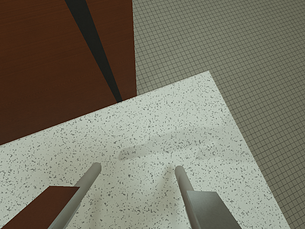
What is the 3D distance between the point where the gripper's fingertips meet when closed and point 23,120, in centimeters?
89.3

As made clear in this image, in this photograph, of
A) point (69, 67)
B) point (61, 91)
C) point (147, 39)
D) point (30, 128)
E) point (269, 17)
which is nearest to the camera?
point (69, 67)

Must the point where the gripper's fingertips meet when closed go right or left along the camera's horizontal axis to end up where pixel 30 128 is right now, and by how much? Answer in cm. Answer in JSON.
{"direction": "left", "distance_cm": 71.2}

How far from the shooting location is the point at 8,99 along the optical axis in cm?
53.8

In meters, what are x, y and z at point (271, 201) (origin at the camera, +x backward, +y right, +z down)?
(-0.142, 0.116, 0.085)

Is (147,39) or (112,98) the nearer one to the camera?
(112,98)

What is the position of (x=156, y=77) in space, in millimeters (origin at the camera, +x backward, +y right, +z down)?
(-1158, 29, -295)

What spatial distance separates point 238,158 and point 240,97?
122.5 centimetres

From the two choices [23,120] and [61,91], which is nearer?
[61,91]

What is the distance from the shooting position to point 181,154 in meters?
0.144

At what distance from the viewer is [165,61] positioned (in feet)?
3.923

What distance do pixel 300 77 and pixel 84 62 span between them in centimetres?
173.2

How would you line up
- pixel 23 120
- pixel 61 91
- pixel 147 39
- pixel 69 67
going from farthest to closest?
pixel 147 39
pixel 23 120
pixel 61 91
pixel 69 67

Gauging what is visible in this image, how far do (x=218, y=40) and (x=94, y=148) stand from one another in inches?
58.50

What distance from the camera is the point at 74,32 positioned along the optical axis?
0.390 m

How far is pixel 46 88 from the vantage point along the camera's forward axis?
1.859 feet

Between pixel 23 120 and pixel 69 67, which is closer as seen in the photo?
pixel 69 67

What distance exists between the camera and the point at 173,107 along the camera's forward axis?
6.03 inches

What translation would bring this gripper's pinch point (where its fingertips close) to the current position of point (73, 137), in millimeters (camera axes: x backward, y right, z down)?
(-18, -64, -24)

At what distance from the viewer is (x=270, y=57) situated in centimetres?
129.6

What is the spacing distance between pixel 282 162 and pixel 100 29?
57.61 inches

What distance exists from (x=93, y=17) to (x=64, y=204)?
0.432m

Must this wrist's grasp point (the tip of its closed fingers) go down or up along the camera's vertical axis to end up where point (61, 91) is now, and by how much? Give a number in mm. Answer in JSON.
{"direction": "up", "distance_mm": 145}

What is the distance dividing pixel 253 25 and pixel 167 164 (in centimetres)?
176.9

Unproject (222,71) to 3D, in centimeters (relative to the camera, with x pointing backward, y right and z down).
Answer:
(-122.3, 59.4, -36.0)

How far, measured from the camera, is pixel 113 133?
0.466ft

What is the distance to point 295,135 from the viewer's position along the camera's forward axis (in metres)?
1.158
